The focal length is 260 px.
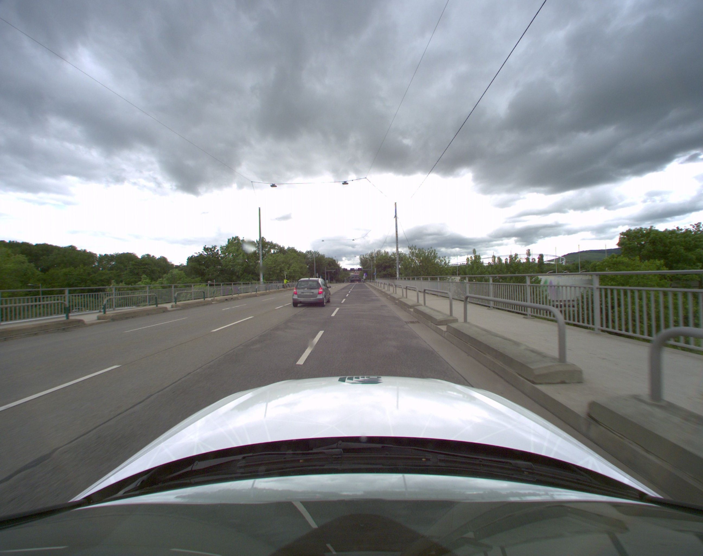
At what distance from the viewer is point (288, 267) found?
207 feet

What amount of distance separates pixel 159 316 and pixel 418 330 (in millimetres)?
11781

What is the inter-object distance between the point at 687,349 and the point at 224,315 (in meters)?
50.5

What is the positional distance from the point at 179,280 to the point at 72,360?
127ft

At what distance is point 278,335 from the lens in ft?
22.7

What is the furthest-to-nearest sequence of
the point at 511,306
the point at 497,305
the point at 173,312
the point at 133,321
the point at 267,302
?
the point at 267,302 → the point at 173,312 → the point at 133,321 → the point at 497,305 → the point at 511,306

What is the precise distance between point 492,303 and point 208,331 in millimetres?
9887

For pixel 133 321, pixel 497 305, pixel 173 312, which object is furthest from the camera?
pixel 173 312

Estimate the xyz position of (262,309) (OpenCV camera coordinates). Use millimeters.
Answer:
(-4792, 1666, 13474)

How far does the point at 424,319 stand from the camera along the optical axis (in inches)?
343

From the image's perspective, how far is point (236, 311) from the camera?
1289cm

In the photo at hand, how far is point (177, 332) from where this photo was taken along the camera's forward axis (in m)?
7.63

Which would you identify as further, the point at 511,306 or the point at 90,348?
the point at 511,306

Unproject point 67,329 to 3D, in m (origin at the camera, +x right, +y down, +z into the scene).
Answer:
(-10.28, 1.87, 9.38)

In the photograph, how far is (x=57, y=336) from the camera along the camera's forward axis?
25.8 ft

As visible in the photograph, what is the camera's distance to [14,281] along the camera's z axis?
4146cm

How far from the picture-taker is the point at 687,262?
37.7 meters

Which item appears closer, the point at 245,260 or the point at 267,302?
the point at 267,302

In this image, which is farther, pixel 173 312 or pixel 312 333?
pixel 173 312

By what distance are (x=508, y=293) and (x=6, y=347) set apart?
46.9 ft

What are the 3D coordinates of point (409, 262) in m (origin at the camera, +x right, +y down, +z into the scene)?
(7.21, -1.85, 35.56)

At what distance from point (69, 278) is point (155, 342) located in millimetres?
80235

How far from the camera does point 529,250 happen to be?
3495 cm
